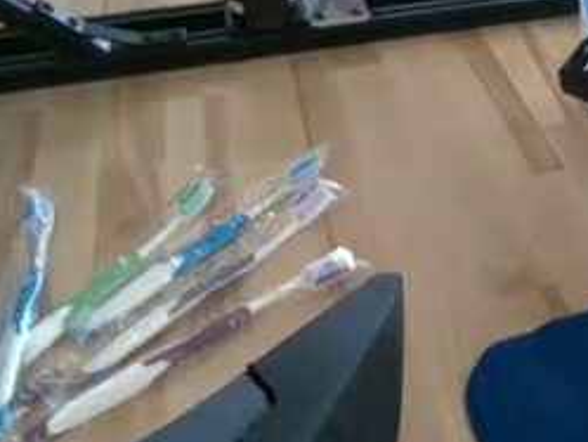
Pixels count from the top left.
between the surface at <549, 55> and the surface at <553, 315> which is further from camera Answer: the surface at <549, 55>
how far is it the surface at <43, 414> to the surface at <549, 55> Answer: 44.5 cm
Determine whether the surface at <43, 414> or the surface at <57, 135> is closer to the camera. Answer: the surface at <43, 414>
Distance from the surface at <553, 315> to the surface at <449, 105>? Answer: 21.3 cm
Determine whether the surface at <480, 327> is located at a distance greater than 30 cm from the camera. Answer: yes
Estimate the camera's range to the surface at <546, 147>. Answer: 51.9 cm
